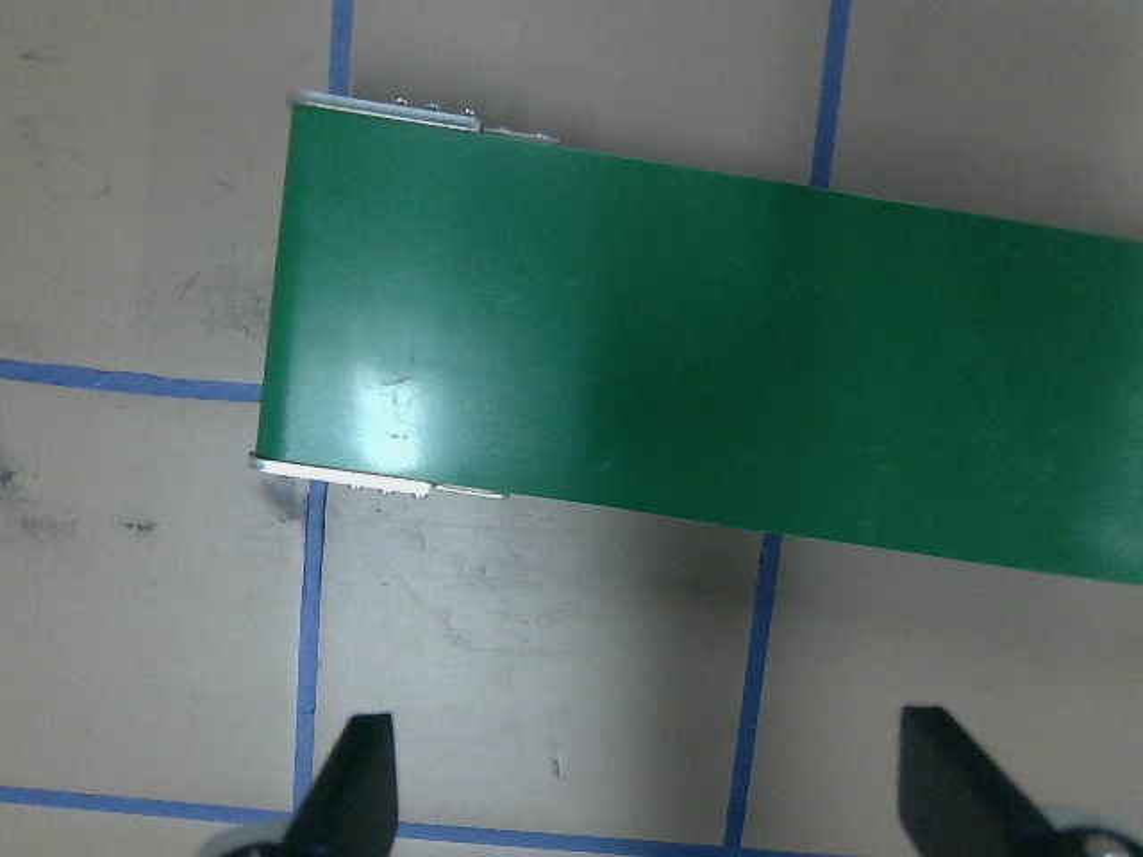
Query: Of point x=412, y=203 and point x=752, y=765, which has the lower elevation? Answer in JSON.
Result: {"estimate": "point x=752, y=765"}
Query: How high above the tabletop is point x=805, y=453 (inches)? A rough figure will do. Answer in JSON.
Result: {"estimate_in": 3}
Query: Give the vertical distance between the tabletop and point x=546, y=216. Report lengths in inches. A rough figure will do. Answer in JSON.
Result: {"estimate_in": 3}
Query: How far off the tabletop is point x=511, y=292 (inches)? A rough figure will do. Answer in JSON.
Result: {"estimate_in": 3}
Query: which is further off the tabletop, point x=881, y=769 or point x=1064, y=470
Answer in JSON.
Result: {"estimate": "point x=1064, y=470"}
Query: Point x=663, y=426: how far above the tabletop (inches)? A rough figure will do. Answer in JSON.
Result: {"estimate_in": 3}
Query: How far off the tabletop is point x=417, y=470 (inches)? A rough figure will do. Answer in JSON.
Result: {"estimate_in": 3}
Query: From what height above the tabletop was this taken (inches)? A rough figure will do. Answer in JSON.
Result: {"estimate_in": 17}
